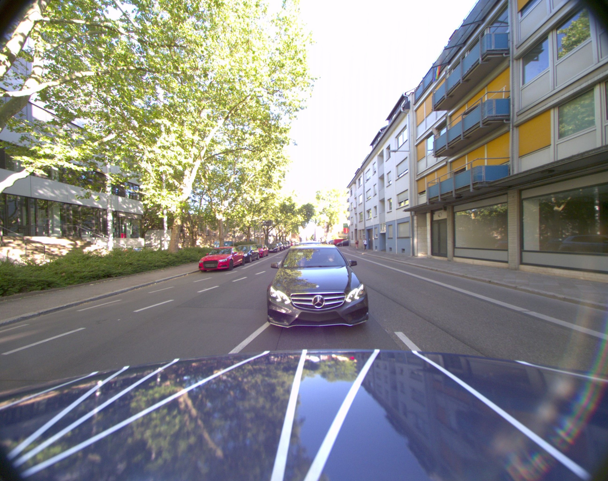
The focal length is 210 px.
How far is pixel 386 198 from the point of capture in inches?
921

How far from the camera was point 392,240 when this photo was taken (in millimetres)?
22004

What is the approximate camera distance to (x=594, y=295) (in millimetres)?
5708

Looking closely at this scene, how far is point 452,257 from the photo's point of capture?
12886mm

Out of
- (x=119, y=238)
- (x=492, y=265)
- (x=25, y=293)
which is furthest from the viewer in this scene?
(x=119, y=238)

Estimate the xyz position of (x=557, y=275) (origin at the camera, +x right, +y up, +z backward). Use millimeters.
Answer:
(8861, -1156, -7506)

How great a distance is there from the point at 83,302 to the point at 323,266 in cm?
744

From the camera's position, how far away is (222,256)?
12569 millimetres

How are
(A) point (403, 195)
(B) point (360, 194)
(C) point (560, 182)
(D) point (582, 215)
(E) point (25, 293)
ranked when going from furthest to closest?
(B) point (360, 194), (A) point (403, 195), (D) point (582, 215), (C) point (560, 182), (E) point (25, 293)

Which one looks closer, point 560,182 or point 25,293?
point 25,293

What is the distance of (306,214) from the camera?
2016 inches

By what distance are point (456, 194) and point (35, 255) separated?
22922mm

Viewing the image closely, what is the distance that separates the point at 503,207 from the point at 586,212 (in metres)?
8.03

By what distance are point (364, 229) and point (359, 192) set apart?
683cm

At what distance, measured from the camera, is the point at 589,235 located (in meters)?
12.7

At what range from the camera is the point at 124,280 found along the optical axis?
10030 mm

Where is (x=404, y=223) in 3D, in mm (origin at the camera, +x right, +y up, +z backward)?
(8976, 1788, -19301)

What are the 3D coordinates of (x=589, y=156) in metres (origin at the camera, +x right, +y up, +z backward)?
(7.76, 2.36, -5.83)

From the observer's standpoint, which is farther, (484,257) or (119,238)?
(119,238)

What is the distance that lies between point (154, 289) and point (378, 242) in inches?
937

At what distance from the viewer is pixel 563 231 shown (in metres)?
12.7

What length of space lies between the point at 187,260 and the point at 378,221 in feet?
69.0

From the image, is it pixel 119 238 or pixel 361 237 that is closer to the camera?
pixel 119 238
